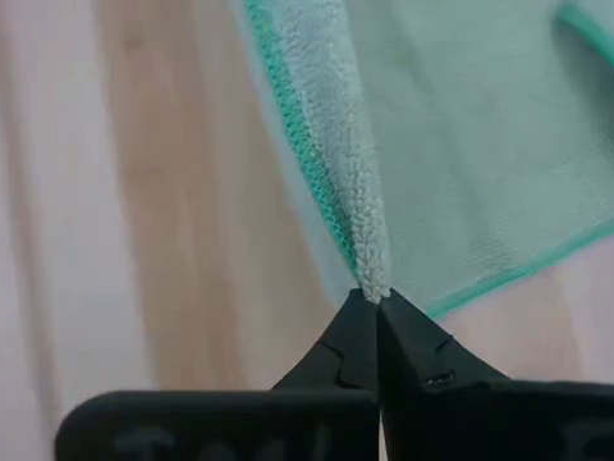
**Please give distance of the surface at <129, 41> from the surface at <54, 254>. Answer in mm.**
96 mm

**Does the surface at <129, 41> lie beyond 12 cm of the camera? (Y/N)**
Y

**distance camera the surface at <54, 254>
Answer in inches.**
6.8 in

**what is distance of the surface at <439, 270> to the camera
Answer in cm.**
17.4 cm

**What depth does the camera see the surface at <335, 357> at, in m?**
0.067 m

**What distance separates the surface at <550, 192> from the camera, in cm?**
17.8 cm

